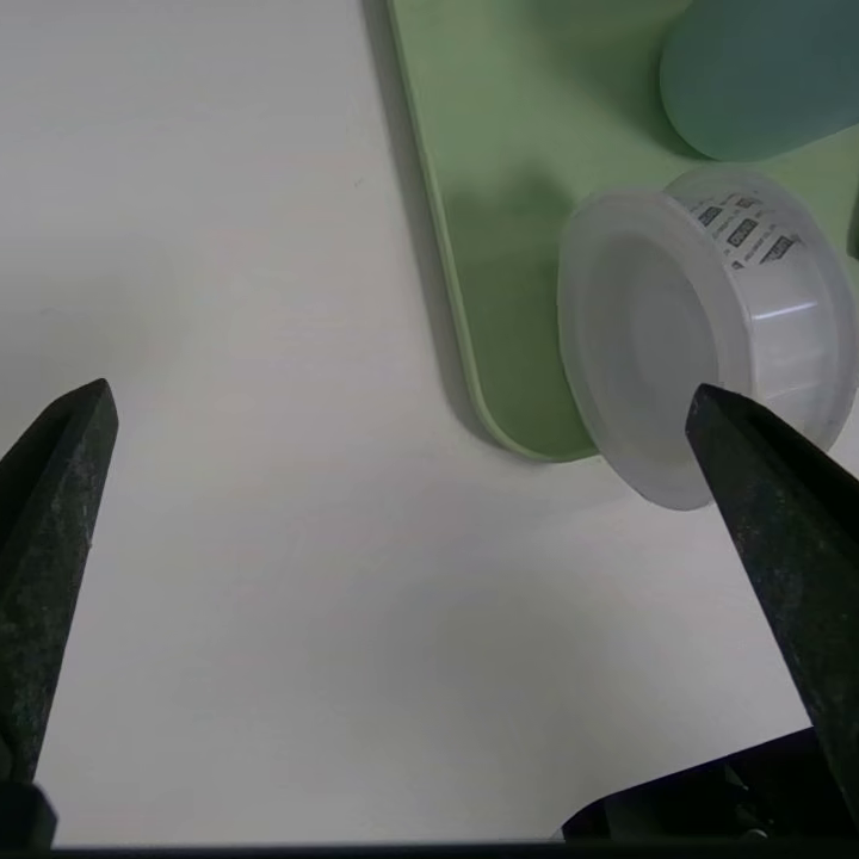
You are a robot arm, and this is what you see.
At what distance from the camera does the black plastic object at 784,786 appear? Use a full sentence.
The z-distance from the camera to the black plastic object at 784,786 is 12.9 inches.

